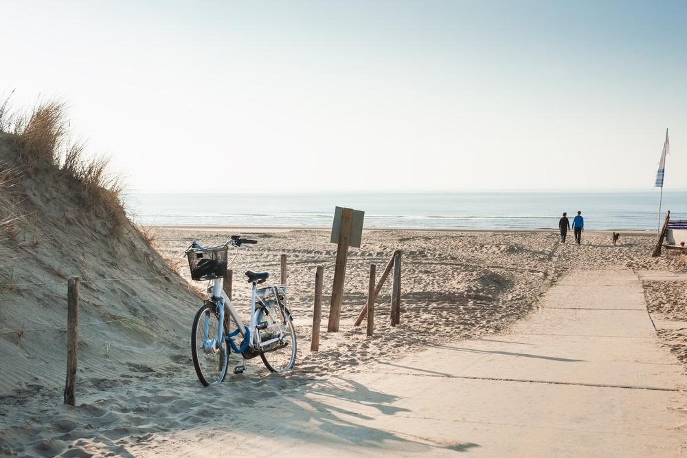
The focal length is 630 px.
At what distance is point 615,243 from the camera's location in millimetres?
29531

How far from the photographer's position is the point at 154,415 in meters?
5.77

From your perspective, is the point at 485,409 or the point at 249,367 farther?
the point at 249,367

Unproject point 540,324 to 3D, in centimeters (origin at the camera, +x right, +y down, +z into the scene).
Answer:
(369, 180, 1186)

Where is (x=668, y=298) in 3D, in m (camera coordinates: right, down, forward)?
(7.49, 1.61, 14.57)

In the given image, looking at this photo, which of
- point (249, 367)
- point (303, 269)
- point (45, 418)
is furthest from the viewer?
point (303, 269)

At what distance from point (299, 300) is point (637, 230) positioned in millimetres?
37573

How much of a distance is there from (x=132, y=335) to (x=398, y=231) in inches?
1372

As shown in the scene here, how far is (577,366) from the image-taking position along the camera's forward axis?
836 cm

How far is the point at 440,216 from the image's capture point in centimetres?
7388

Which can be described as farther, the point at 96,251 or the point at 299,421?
the point at 96,251

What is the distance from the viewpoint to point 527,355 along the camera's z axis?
359 inches

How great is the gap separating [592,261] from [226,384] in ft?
64.3

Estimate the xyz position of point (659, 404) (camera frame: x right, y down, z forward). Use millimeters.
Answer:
(3246, 1794, 6488)

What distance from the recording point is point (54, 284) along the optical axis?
787 cm

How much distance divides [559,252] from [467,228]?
23878mm

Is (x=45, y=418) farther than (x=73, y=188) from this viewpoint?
No

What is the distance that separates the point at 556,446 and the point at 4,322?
18.3 feet

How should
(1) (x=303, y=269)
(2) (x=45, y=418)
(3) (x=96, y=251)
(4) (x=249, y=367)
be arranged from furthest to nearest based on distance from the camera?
(1) (x=303, y=269) > (3) (x=96, y=251) > (4) (x=249, y=367) > (2) (x=45, y=418)

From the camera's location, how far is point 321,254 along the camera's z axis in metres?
23.5

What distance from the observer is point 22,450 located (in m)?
4.70

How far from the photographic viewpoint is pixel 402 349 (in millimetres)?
9547

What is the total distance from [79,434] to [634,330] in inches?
370
